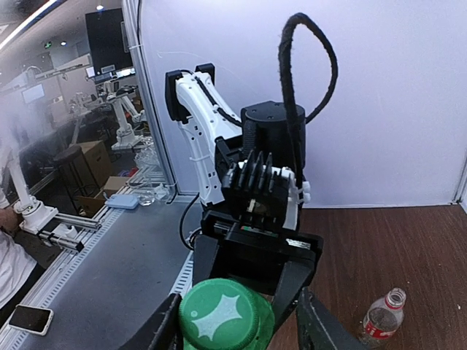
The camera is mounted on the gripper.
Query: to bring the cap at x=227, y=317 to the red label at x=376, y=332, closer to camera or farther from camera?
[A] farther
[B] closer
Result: A
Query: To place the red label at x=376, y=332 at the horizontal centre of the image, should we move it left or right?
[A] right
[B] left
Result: B
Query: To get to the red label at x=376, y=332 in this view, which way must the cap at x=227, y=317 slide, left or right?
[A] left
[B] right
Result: B
